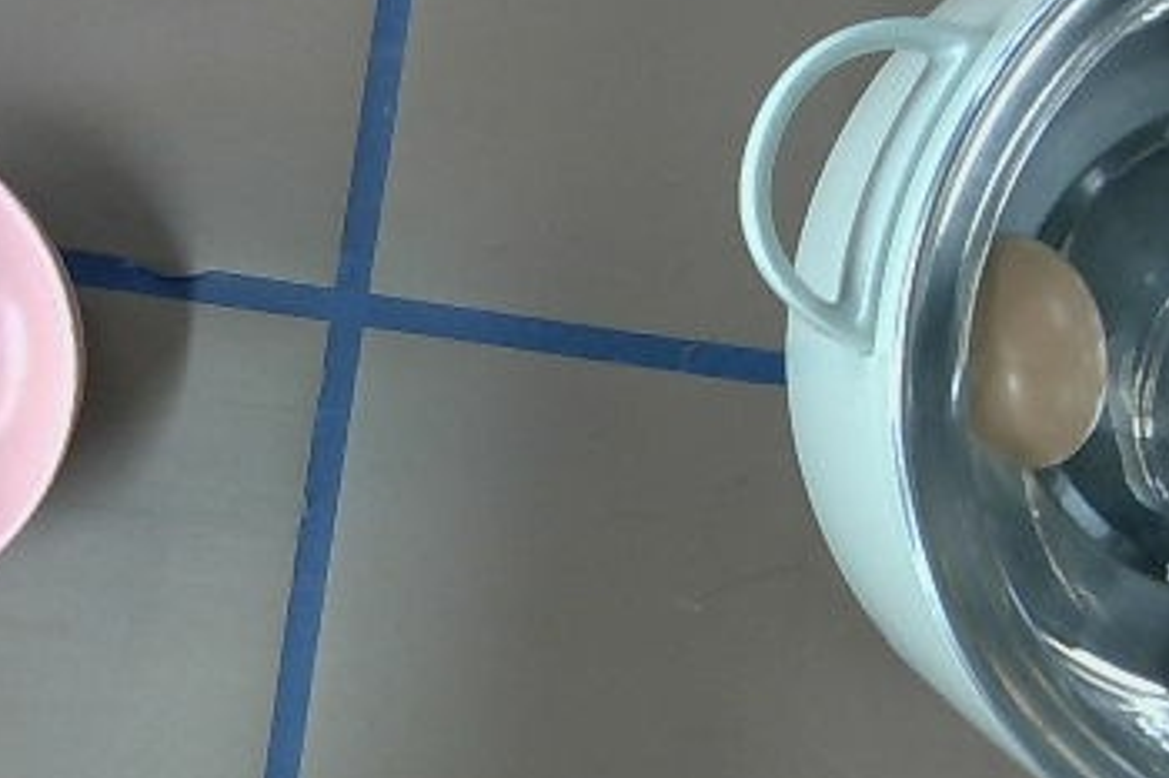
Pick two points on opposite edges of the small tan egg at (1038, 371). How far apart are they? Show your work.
Real size ≈ 5.7 cm
Edge pixels: (1038, 242), (1038, 469)
Size in pixels = 469 - 242 = 227 px
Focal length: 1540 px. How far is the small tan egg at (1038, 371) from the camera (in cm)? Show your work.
Distance = focal length · real size / size in pixels = 1540 · 5.7 / 227 = 38.7 cm
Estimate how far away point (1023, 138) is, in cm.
32.4
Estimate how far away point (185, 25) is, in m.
0.442
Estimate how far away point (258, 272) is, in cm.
44.7
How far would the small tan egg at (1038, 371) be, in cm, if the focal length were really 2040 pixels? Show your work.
Distance = focal length · real size / size in pixels = 2040 · 5.7 / 227 = 51.2 cm
